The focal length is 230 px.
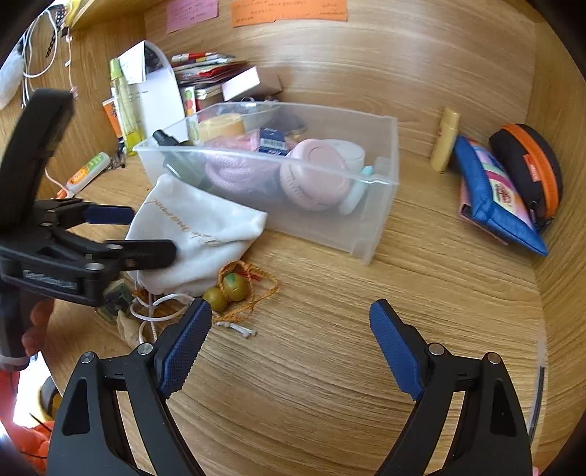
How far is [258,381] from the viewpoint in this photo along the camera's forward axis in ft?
0.380

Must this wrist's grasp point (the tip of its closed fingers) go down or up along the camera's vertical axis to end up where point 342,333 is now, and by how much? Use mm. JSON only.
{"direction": "down", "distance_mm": 22}

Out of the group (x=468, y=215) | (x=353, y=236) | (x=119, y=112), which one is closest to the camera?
(x=353, y=236)

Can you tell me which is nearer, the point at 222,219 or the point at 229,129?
the point at 222,219

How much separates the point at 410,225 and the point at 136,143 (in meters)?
0.489

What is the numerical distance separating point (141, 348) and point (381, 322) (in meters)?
0.102

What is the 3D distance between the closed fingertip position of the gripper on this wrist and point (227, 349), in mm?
51

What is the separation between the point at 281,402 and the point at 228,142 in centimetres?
22.0

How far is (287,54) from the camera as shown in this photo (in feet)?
0.921

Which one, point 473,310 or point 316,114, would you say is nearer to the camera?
point 473,310

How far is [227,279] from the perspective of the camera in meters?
0.146

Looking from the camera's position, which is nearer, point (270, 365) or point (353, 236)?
point (270, 365)

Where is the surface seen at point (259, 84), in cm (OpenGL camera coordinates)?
(-4.5, 23.7, -27.6)

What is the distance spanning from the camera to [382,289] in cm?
15.8

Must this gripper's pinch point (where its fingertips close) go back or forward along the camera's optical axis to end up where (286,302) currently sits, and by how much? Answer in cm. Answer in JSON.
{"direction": "forward", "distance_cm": 2.4}

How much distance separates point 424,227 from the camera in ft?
0.661

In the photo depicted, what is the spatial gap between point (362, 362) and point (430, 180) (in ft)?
0.863

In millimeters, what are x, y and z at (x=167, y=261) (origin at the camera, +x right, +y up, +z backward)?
(-79, -12, -131)

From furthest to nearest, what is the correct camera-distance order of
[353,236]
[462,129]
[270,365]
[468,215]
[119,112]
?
[119,112] → [462,129] → [468,215] → [353,236] → [270,365]

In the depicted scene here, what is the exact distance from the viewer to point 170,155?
6.86 inches

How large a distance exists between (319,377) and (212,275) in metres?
0.095

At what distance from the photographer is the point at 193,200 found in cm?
17.9

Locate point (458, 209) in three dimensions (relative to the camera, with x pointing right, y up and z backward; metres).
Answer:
(0.210, 0.042, -0.223)

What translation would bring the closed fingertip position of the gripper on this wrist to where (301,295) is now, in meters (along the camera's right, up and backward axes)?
(0.008, 0.000, -0.028)

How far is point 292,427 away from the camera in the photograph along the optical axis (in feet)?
0.316

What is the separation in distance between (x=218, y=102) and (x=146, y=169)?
189 millimetres

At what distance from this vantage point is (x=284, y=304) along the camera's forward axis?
15.3 cm
